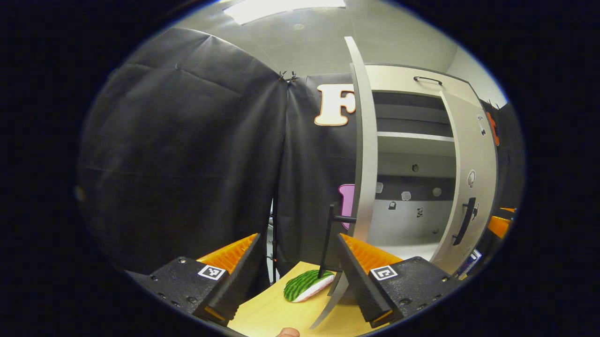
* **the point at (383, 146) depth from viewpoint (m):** 0.471
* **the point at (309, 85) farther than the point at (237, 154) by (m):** 0.273
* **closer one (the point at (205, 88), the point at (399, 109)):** point at (205, 88)
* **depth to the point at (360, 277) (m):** 0.064
